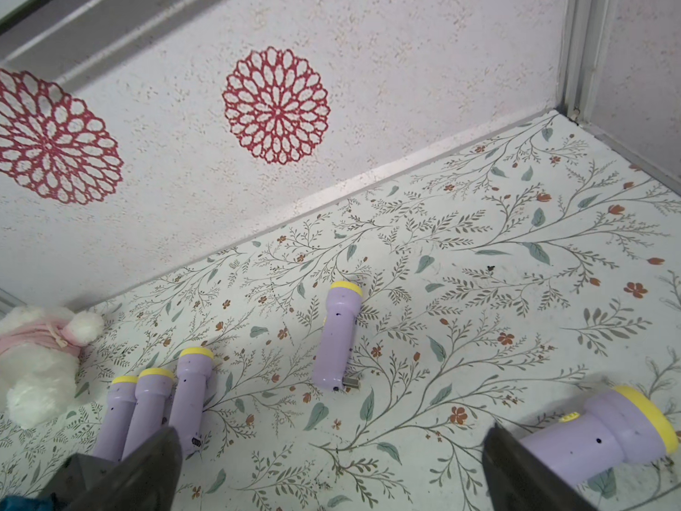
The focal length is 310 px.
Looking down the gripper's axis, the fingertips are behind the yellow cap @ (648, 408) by 3.7 inches.
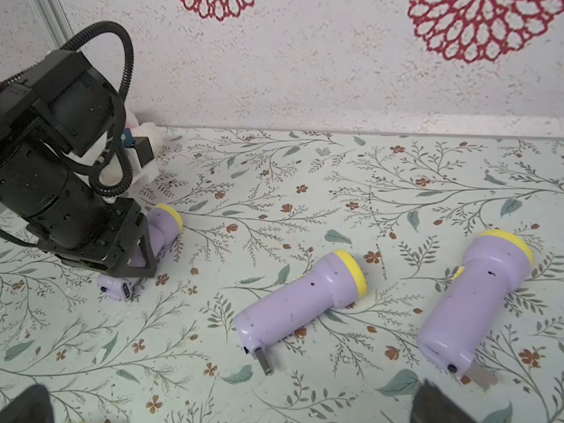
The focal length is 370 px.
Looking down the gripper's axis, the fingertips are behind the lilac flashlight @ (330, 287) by 7.8 inches.
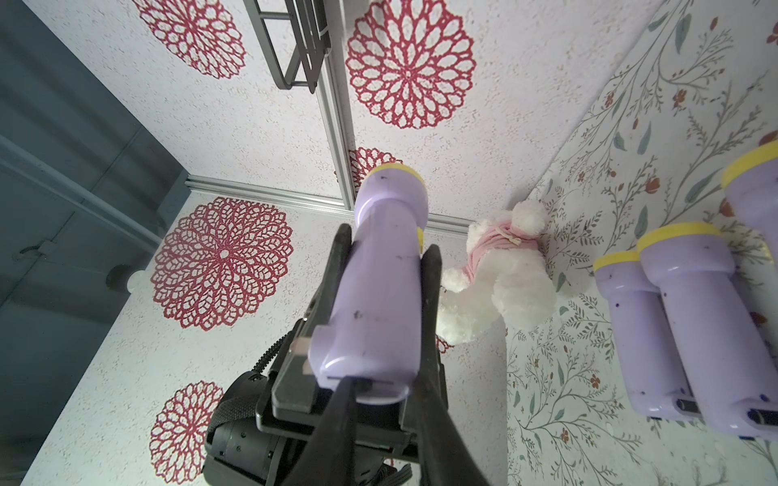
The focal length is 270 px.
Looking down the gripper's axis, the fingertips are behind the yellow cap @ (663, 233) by 4.7 inches.
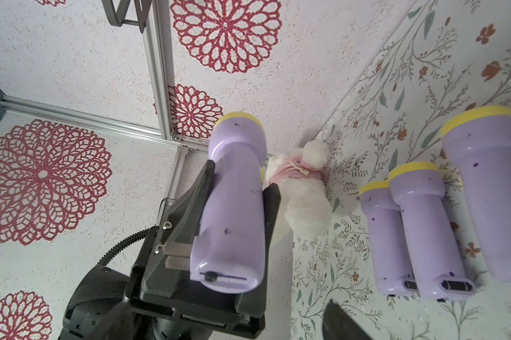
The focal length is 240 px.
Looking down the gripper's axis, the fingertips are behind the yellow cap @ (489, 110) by 5.3 inches.
